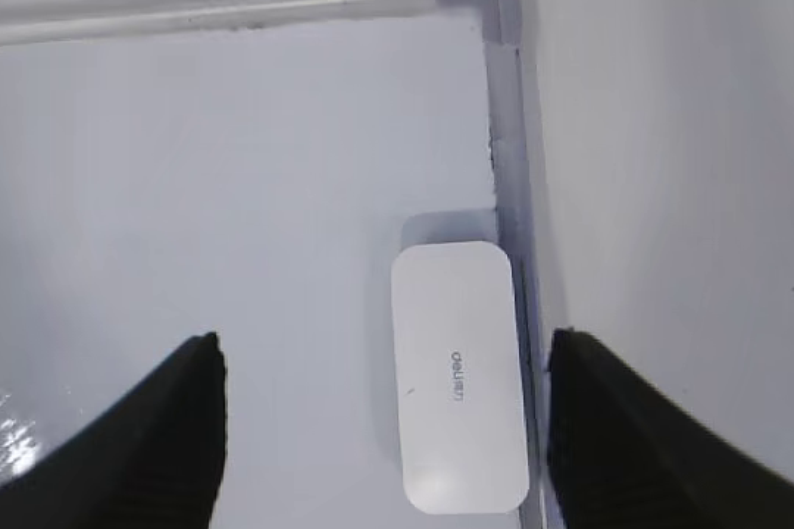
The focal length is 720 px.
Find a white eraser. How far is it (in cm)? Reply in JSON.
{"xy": [462, 415], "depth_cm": 34.3}
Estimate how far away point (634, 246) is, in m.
0.382
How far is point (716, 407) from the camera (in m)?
0.370
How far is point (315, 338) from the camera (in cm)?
38.7
